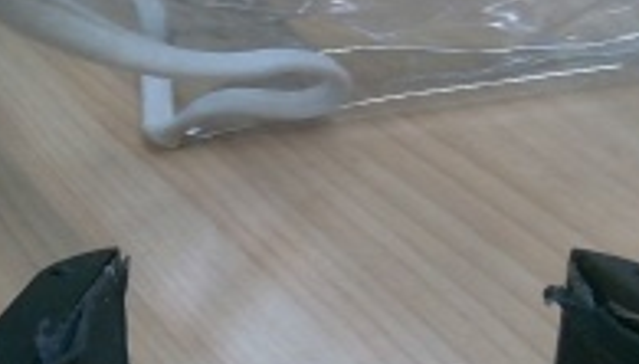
what depth is the spot at pixel 158,103 at
(1) 0.239 m
(2) 0.601 m
(3) 0.379 m
=> 1
Give me the depth of the spot at pixel 280,113.
(1) 0.226 m
(2) 0.478 m
=> 1
What's the camera depth reading for the spot at pixel 303,132?
(1) 0.023 m
(2) 0.050 m
(3) 0.108 m
(4) 0.235 m
=> 4
How far off is the spot at pixel 231,267 from whoever took this picture?
(1) 0.106 m
(2) 0.199 m
=> 2
How far from the camera would you say the spot at pixel 362,106 is?
(1) 0.242 m
(2) 0.829 m
(3) 0.130 m
(4) 0.448 m
=> 1
Is the spot at pixel 34,309 at less than 0.2 m from the camera?
(1) Yes
(2) No
=> 1
How far does the spot at pixel 385,159 lie from the point of view of this shot?
(1) 0.632 m
(2) 1.055 m
(3) 0.227 m
(4) 0.379 m
=> 3
